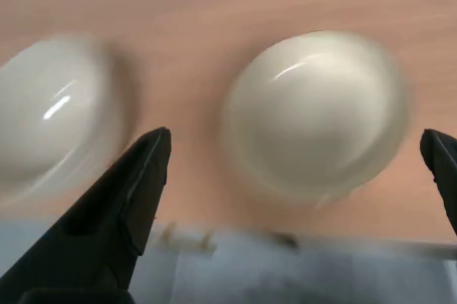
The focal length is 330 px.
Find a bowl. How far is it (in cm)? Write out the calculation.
Location: (316, 115)
Opposite edges: (235, 166), (397, 65)
Apparent size = sqrt((397 - 235)**2 + (166 - 65)**2) = 191 px
Real size ~ 14.2 cm
Depth = focal length * real size / apparent size = 330 * 14.2 / 191 = 24.5 cm
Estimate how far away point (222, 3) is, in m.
0.342
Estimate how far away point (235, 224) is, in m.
0.250
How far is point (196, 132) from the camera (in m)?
0.292
